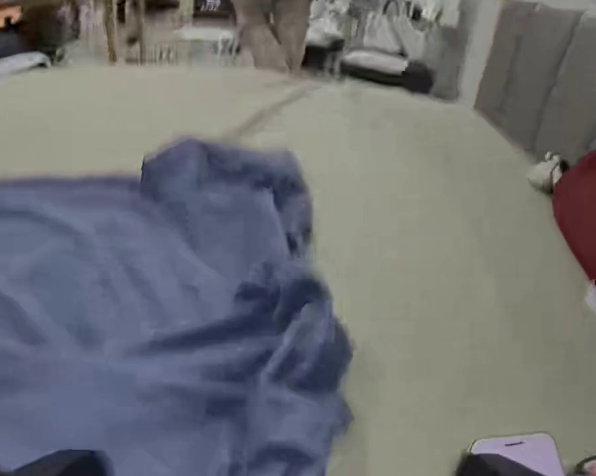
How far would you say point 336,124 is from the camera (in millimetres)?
630

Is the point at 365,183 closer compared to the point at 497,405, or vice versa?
the point at 497,405

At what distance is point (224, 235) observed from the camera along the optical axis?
12.34 inches

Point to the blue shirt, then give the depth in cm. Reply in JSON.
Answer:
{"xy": [61, 321], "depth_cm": 22.5}

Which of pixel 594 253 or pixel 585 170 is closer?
pixel 594 253

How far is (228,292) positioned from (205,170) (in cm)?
16.0

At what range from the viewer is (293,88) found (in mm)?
799

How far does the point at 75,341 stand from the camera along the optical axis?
0.215m

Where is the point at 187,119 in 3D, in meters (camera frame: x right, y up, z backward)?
(-0.170, 0.188, -0.561)

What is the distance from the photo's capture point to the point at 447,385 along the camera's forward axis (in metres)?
0.236

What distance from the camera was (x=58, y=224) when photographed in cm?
30.3

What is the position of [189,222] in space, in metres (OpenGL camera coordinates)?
(-0.095, 0.015, -0.324)

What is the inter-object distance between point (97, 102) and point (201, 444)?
645 millimetres

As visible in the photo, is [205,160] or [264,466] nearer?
[264,466]

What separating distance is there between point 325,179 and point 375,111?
371mm

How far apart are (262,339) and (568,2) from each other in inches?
134.64

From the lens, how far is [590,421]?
21.5 centimetres

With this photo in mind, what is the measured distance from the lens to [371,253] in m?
0.345
